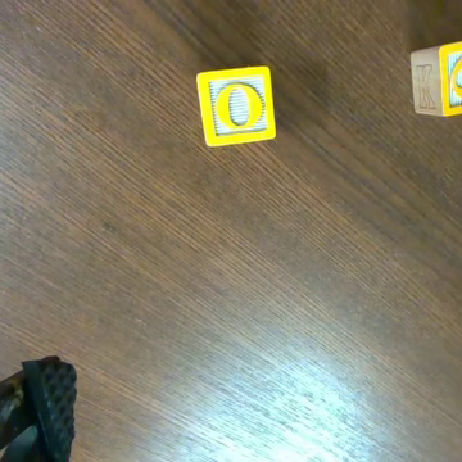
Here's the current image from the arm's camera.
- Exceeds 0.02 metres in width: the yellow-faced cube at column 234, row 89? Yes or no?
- Yes.
